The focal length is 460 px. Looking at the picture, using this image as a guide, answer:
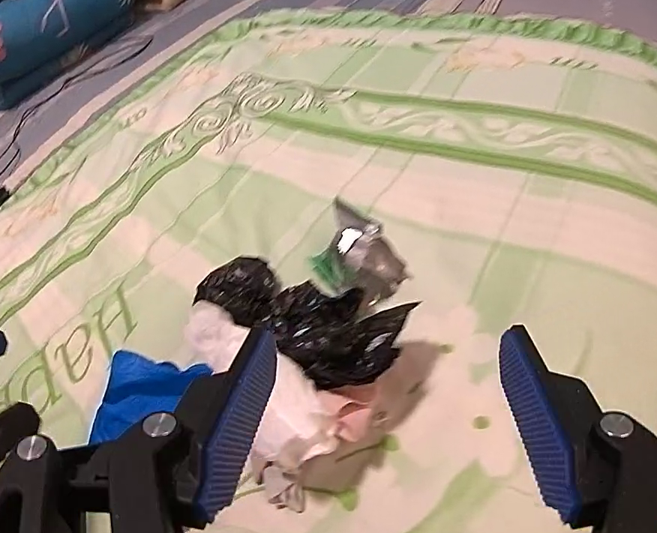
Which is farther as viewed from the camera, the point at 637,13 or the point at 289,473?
the point at 637,13

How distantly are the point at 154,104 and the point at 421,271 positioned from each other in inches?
24.01

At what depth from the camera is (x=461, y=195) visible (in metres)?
0.41

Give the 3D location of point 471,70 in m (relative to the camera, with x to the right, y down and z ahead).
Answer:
(0.183, -0.254, 0.541)

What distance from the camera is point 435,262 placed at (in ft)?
1.21

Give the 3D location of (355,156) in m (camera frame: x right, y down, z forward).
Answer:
(0.029, -0.121, 0.497)

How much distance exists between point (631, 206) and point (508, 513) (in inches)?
10.64

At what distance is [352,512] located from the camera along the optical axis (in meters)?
0.25

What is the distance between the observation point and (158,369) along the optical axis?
0.939 ft

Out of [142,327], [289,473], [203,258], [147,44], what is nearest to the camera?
[289,473]

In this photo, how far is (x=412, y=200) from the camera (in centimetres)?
42.4

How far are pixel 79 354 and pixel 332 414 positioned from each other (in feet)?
0.95

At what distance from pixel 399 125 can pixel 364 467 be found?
0.38m

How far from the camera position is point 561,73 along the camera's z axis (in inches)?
19.01

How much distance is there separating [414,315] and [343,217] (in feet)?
0.32

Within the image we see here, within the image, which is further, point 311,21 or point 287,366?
point 311,21

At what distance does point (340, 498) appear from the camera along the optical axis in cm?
26.0

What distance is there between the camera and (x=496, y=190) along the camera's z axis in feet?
1.29

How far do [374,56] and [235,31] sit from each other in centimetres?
41.6

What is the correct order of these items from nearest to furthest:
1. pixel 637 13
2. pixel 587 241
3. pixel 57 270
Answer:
pixel 587 241 < pixel 57 270 < pixel 637 13

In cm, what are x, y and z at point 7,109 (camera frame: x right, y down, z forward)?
(-111.9, -48.3, 122.7)

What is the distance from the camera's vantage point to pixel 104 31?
1.34m

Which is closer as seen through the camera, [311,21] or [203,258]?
[203,258]
